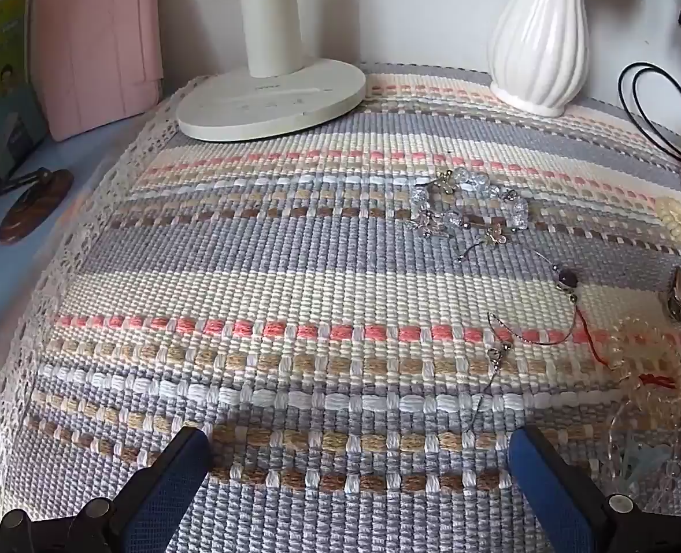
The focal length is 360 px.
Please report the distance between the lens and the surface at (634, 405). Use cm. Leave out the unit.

10.5

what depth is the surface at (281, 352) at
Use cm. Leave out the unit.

13.2

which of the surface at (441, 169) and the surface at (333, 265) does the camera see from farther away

surface at (441, 169)

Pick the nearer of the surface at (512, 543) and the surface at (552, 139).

surface at (512, 543)

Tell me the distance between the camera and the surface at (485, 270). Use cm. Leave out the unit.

15.2

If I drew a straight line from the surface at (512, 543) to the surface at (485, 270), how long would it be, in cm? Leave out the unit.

11.4

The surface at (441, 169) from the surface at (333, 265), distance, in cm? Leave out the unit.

9.8

